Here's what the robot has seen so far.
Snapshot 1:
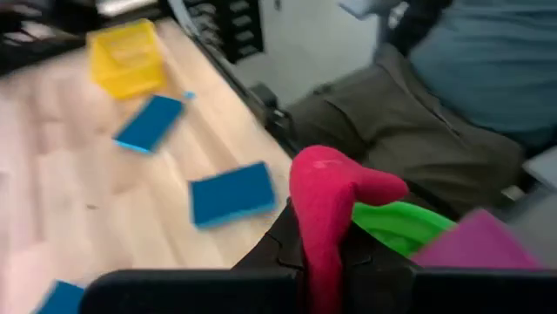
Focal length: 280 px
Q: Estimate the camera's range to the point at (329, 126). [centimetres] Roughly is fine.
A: 67 cm.
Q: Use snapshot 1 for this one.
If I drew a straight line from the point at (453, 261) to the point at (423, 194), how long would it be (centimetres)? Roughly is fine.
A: 42 cm.
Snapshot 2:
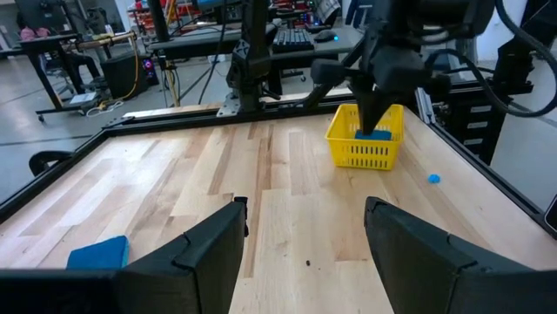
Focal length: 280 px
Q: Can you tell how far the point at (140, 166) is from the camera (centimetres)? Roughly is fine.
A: 54 cm.
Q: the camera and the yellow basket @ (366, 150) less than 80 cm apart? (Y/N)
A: Y.
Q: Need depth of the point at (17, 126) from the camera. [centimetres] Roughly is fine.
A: 371 cm.
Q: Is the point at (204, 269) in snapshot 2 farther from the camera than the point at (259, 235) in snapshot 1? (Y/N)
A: N.
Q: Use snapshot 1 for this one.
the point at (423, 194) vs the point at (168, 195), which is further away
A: The point at (423, 194).
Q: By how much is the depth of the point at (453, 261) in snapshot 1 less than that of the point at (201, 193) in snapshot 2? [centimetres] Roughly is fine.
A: 27 cm.
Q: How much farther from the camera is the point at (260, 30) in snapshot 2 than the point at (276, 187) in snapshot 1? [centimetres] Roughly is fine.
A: 19 cm.
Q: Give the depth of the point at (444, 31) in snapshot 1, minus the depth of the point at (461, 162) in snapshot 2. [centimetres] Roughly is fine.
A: 17 cm.
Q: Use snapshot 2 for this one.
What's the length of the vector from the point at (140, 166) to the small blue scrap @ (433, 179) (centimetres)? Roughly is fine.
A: 51 cm.
